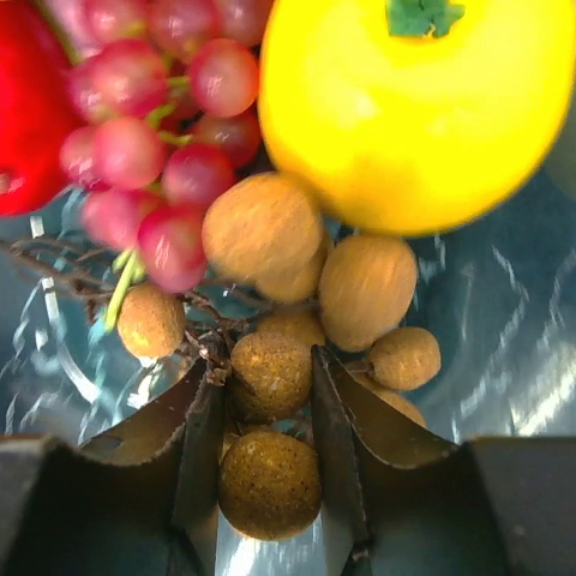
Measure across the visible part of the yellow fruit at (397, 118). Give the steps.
Physical span: about 7.1 cm
Edges: (259, 118), (565, 118)
Span in the image = 565 - 259 = 306 px
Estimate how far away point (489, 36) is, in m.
0.090
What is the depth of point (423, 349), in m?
0.147
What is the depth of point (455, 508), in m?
0.037
